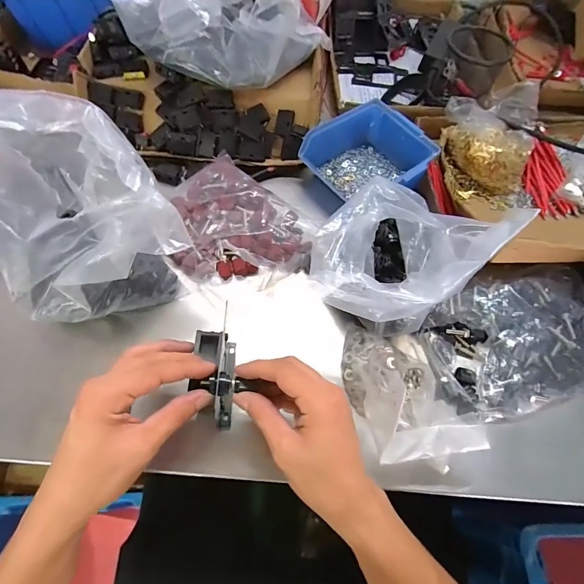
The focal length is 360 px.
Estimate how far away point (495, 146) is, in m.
0.449
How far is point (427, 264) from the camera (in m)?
0.287
